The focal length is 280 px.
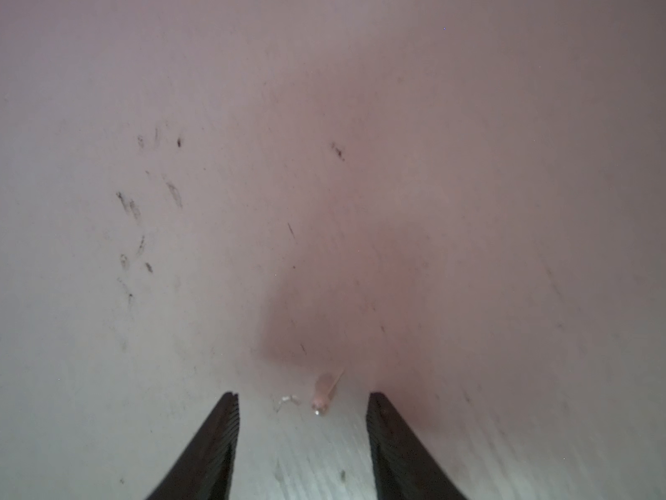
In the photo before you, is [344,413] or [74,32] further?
[74,32]

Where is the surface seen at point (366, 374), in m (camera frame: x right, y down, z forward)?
(0.011, 0.041, 0.102)

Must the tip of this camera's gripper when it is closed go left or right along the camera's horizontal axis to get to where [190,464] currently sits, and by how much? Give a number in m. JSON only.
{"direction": "left", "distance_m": 0.022}

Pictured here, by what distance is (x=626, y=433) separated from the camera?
8.9 cm

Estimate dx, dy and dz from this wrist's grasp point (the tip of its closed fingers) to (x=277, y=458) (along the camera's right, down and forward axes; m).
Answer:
(-0.012, 0.025, 0.013)

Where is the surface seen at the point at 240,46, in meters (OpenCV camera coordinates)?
(-0.039, -0.080, 0.114)

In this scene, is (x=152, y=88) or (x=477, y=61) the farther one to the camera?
(x=152, y=88)

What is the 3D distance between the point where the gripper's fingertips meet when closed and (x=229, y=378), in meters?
0.037

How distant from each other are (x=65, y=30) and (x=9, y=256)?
11.9cm

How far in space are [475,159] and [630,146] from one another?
1.54 inches

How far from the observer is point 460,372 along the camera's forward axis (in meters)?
0.097

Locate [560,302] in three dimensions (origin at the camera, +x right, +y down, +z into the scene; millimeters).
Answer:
(67, 15, 93)

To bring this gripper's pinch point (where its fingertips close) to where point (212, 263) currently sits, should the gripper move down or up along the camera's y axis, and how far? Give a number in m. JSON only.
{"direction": "up", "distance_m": 0.045}

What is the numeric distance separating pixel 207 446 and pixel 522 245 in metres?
0.105

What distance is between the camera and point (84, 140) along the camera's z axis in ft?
0.421

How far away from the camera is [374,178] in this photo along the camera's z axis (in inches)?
4.05

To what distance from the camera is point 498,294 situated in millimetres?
95

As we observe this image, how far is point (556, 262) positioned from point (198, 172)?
0.133m

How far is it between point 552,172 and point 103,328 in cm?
18.9

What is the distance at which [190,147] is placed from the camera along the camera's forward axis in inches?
4.60

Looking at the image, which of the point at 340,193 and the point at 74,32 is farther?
the point at 74,32

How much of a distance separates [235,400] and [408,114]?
0.351 feet

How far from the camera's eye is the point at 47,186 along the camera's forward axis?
132mm

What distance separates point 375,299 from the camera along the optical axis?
102 mm

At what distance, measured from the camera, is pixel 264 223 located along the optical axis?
0.361 ft
